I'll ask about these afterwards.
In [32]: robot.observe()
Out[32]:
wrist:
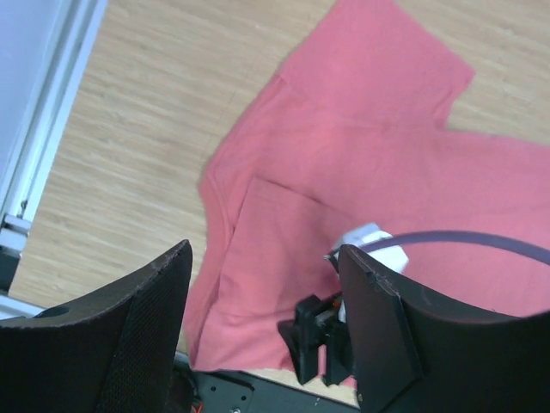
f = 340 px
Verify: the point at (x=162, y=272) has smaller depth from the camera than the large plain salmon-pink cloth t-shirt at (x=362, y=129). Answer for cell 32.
Yes
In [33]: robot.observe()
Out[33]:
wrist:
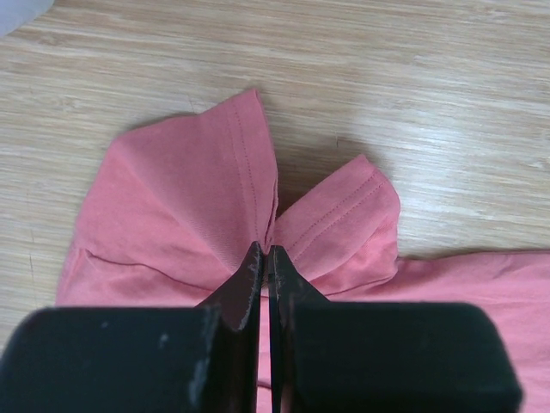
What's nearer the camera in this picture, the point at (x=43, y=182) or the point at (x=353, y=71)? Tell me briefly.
That's the point at (x=353, y=71).
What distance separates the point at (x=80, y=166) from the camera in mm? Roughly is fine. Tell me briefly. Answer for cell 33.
It's 214 mm away.
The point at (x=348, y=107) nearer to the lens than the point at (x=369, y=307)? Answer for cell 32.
No
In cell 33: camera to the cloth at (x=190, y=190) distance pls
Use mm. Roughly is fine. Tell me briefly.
It's 195 mm away.
